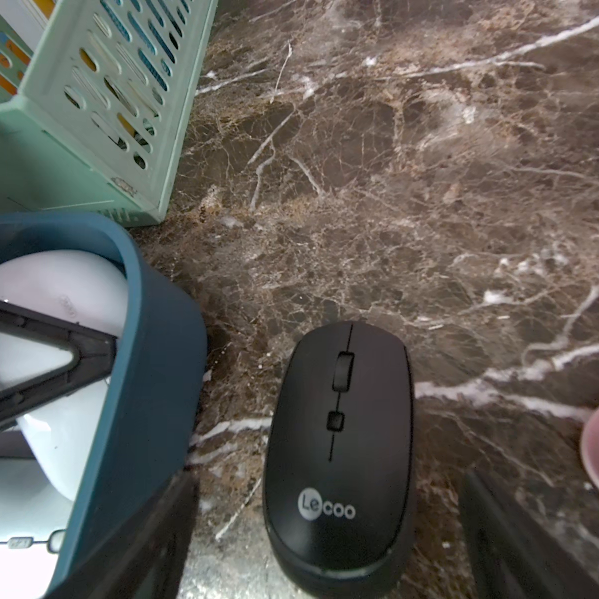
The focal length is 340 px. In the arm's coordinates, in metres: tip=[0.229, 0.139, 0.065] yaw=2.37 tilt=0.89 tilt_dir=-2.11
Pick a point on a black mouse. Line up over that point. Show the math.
Black mouse: pixel (338, 475)
Going straight down, the gripper lands at: (344, 484)
Offset right in the image ~ -0.002 m
Offset up in the image ~ 0.004 m
Image right, in the arm's axes = (cos(yaw), sin(yaw)) = (cos(2.37), sin(2.37)) = (-0.717, 0.697)
Image up, in the arm's axes = (-sin(yaw), cos(yaw)) = (-0.697, -0.717)
Move = offset right * image right + offset up * image up = -0.002 * (-0.717, 0.697) + 0.004 * (-0.697, -0.717) = (-0.001, -0.004) m
Target = tip + move = (0.229, 0.139) + (-0.001, -0.004) = (0.228, 0.135) m
Length of the move = sqrt((-0.001)**2 + (-0.004)**2) = 0.004 m
Lined up to begin with (within 0.02 m)? 0.004 < 0.02, so yes
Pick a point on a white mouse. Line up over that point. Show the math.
White mouse: pixel (65, 283)
Going straight down, the gripper lands at: (344, 484)
Offset right in the image ~ -0.110 m
Offset up in the image ~ 0.070 m
Image right, in the arm's axes = (cos(yaw), sin(yaw)) = (cos(2.37), sin(2.37)) = (-0.717, 0.697)
Image up, in the arm's axes = (-sin(yaw), cos(yaw)) = (-0.697, -0.717)
Move = offset right * image right + offset up * image up = -0.110 * (-0.717, 0.697) + 0.070 * (-0.697, -0.717) = (0.030, -0.127) m
Target = tip + move = (0.229, 0.139) + (0.030, -0.127) = (0.259, 0.012) m
Length of the move = sqrt(0.030**2 + (-0.127)**2) = 0.130 m
Lined up to begin with (within 0.02 m)? 0.130 >= 0.02, so no
